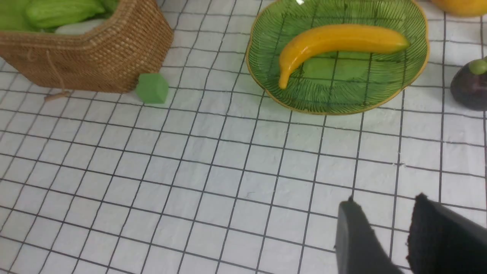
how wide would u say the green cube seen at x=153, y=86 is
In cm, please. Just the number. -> 5.0
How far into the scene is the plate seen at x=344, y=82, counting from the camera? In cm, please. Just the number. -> 50.1
